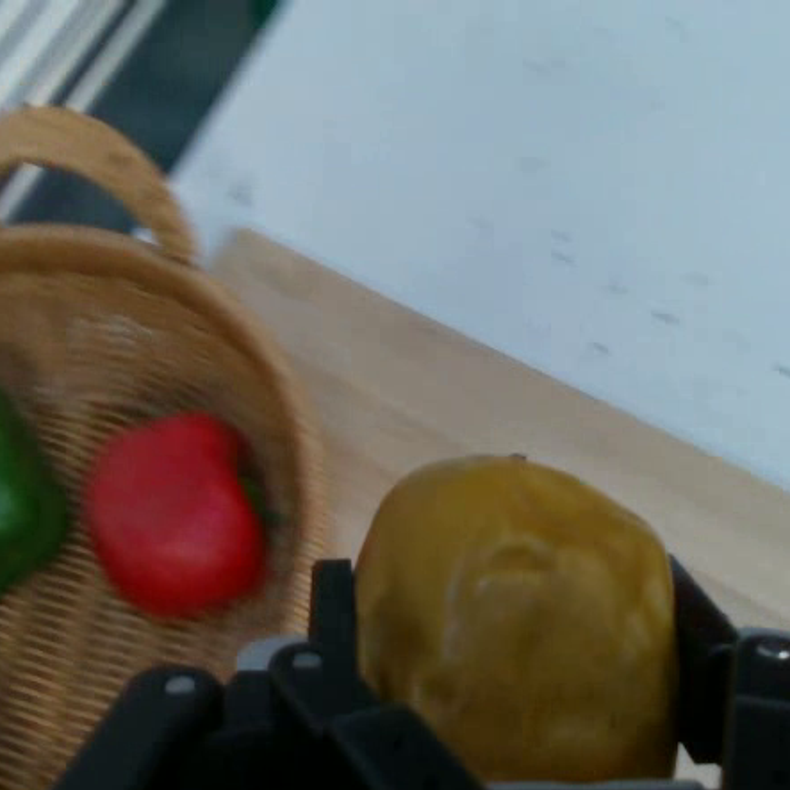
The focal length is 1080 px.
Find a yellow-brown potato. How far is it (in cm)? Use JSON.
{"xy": [518, 616], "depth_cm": 14.9}
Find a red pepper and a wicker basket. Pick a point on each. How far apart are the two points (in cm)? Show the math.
Red pepper: pixel (173, 510), depth ≈ 39.2 cm
Wicker basket: pixel (65, 150), depth ≈ 41.3 cm
Difference across the image ≈ 14.3 cm
Depth difference = 41.3 - 39.2 = 2.1 cm
Total distance = √(difference across the image² + depth difference²) = √(14.3² + 2.1²) = 14.5 cm
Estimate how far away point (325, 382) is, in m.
0.482
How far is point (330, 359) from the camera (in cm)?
48.6
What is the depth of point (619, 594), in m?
0.151
